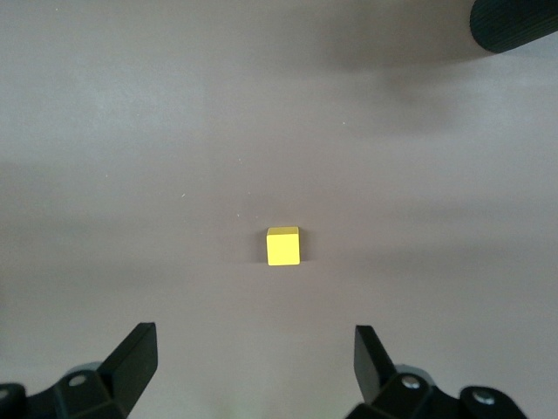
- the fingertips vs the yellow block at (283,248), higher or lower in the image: Lower
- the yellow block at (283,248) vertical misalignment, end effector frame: Down 3.9 cm
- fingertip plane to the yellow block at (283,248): 35.3 cm
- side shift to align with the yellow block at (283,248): Right 1.8 cm
